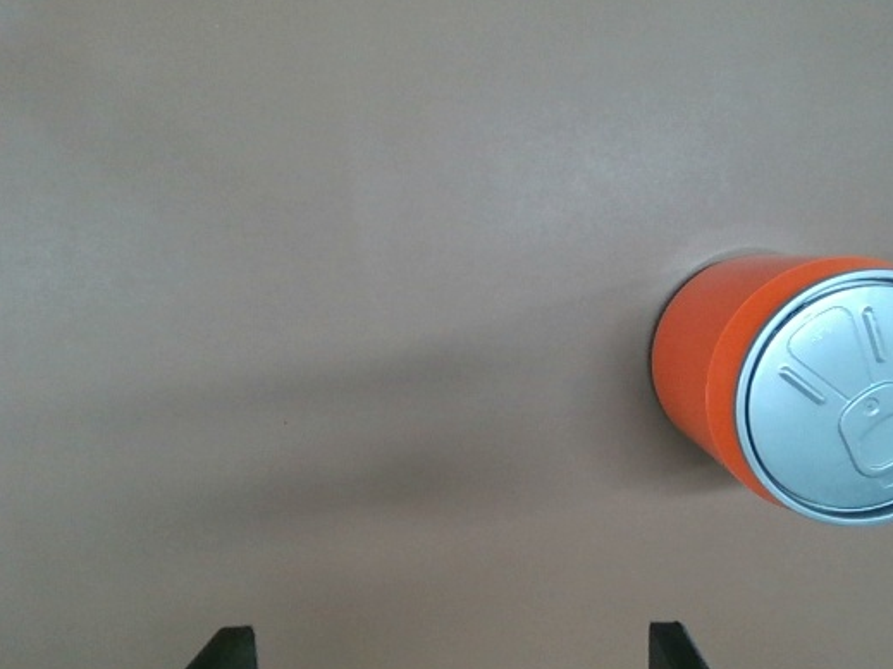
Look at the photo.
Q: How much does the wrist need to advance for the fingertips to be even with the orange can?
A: 25.3 cm
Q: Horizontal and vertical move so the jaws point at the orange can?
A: 22.3 cm to the right and 3.8 cm up
